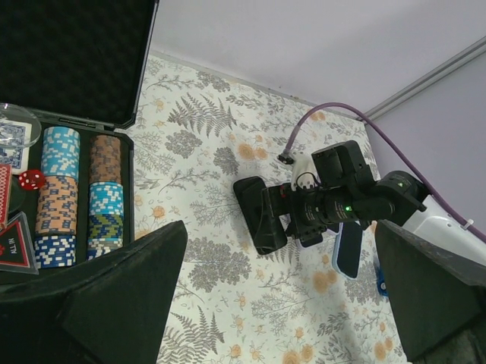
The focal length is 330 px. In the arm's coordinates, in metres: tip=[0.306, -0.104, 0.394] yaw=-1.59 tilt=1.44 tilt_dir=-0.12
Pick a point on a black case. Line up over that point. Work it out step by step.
Black case: at (54, 53)
Spot straight below the gripper: (89, 319)
Error right in the image: about -0.144 m
Error up in the image: about 0.294 m
Image right, in the arm's axes = (cos(yaw), sin(yaw)) = (cos(-1.59), sin(-1.59)) = (-0.019, -1.000)
Image up, in the arm's axes = (-sin(yaw), cos(yaw)) = (1.000, -0.019)
Move = error right * image right + error up * image up = -0.144 * (-0.019, -1.000) + 0.294 * (1.000, -0.019) = (0.297, 0.138) m
Goal = tip + move = (0.306, -0.104) + (0.297, 0.138) = (0.603, 0.034) m
Length of the move = sqrt(0.297^2 + 0.138^2) = 0.327 m
Lined up already (within 0.02 m)? 0.327 >= 0.02, so no
